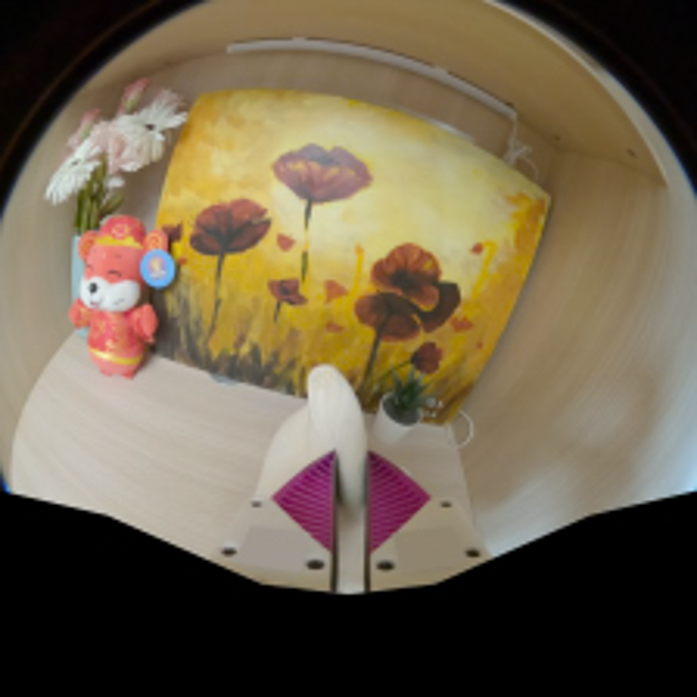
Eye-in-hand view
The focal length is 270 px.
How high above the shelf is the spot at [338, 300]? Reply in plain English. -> Relative to the shelf, the height of the spot at [338, 300] is 15.2 centimeters.
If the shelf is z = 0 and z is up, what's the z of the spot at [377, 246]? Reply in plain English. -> Measured up from the shelf, the spot at [377, 246] is at 22.4 centimeters.
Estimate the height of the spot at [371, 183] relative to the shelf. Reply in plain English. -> Relative to the shelf, the height of the spot at [371, 183] is 28.9 centimeters.
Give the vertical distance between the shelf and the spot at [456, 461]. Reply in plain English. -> The spot at [456, 461] is 0.0 centimeters above the shelf.
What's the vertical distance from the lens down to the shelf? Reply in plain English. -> The lens's height over the shelf is 30.2 centimeters.
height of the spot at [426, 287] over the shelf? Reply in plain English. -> The spot at [426, 287] is 19.7 centimeters above the shelf.
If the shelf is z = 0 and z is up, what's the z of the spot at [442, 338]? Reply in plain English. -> Relative to the shelf, the height of the spot at [442, 338] is 14.2 centimeters.
